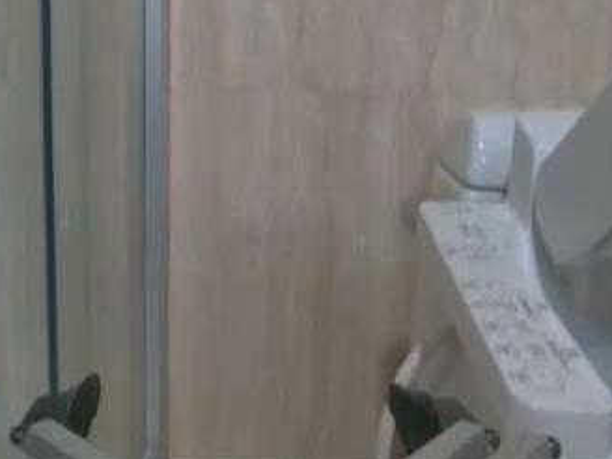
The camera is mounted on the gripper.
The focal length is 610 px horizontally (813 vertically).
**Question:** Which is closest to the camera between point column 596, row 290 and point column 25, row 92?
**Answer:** point column 25, row 92

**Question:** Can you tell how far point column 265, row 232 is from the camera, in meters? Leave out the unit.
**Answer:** 0.769

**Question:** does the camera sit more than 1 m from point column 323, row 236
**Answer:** No.

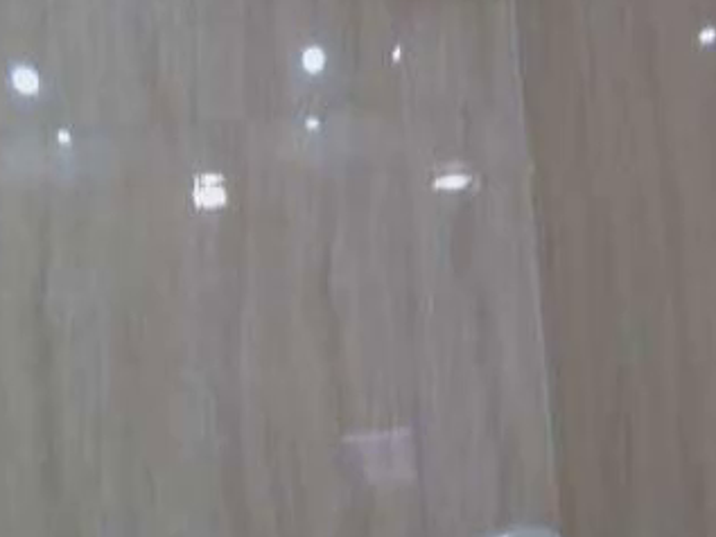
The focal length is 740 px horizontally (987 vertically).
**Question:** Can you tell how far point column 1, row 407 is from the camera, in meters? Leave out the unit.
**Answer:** 0.949

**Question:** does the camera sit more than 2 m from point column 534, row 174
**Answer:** No.

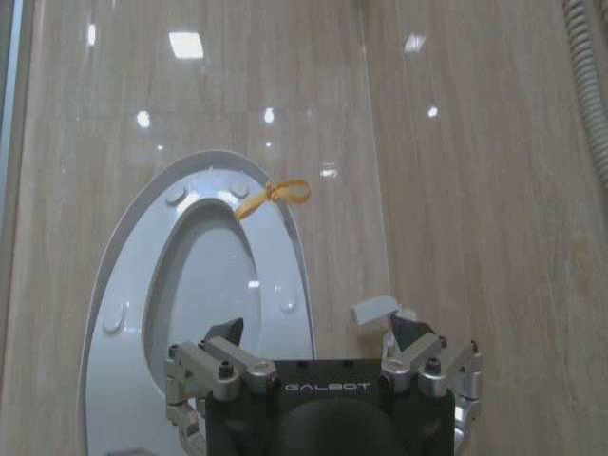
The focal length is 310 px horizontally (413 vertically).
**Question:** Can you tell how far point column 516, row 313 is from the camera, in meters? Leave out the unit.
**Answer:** 0.427

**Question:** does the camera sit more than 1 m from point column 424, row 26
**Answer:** No.

